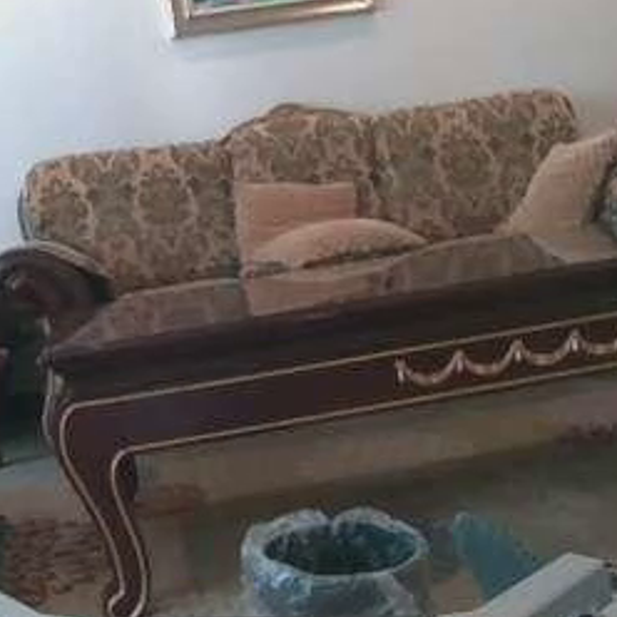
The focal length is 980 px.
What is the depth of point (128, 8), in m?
3.73
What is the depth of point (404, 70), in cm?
382.4
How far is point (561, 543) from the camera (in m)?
1.79
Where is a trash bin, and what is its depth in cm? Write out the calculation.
Location: (304, 583)
Opposite edges: (242, 565), (428, 559)
Size in pixels = sqrt((428 - 242)^2 + (565 - 559)^2) = 186 px
Actual size: about 22.4 cm
Distance from the camera = focal length * actual size / size in pixels = 980 * 22.4 / 186 = 118.0 cm
